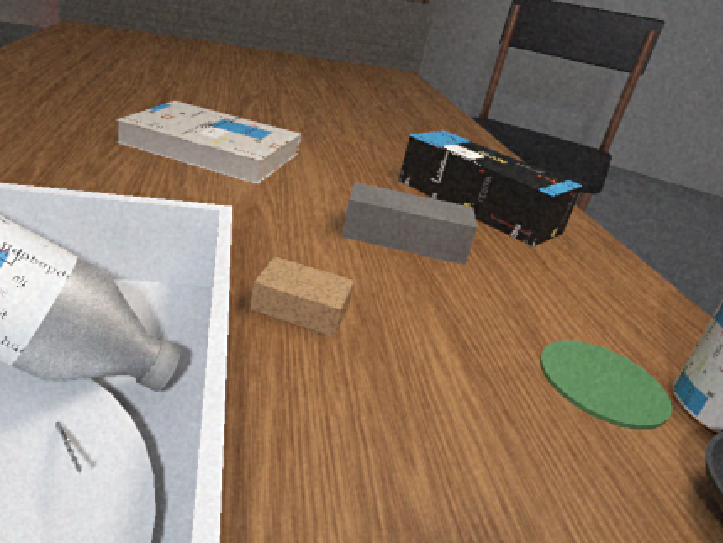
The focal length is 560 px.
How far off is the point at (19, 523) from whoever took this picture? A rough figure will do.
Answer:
26 cm
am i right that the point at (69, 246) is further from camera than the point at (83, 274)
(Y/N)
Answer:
Y
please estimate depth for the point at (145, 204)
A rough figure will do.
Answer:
42 cm
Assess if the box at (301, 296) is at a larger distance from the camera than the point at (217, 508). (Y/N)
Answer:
Y
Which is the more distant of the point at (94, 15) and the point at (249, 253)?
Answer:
the point at (94, 15)
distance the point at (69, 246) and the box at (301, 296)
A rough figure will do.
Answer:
19 cm
